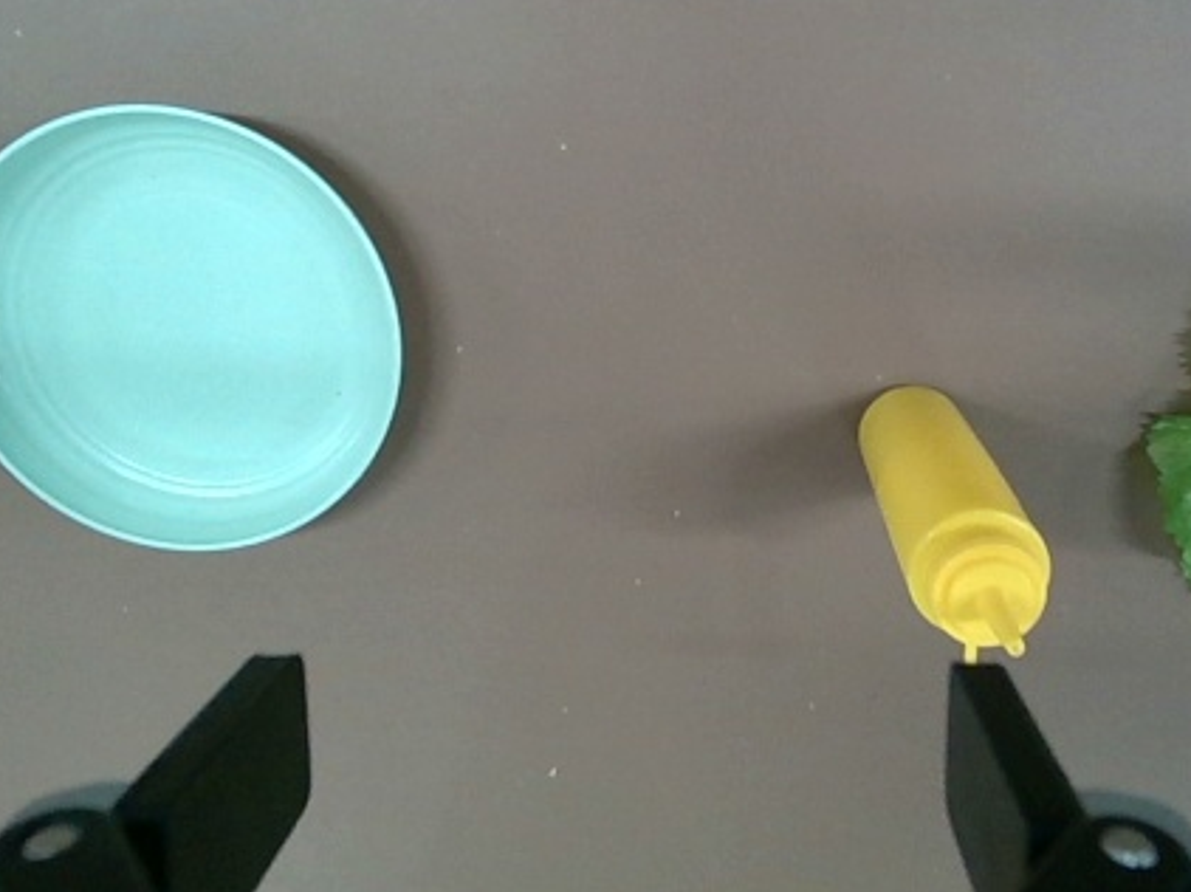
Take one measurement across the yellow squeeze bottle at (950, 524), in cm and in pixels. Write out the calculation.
Physical size ≈ 4.6 cm
Opposite edges: (899, 557), (1008, 487)
Apparent size = √((1008 − 899)² + (557 − 487)²) = 130 px
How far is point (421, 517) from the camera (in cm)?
51.0
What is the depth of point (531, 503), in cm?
50.8
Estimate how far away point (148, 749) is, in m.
0.543
